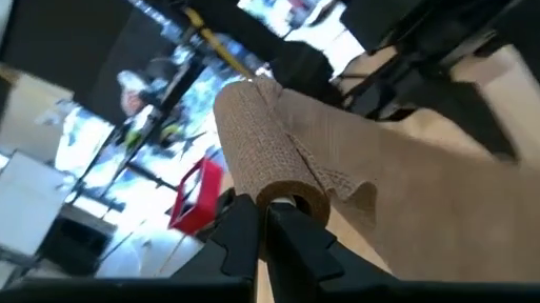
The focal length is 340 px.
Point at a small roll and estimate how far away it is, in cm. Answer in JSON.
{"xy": [271, 173], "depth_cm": 10.6}
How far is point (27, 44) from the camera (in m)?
3.50
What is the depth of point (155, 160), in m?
3.81
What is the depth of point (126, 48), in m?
3.43
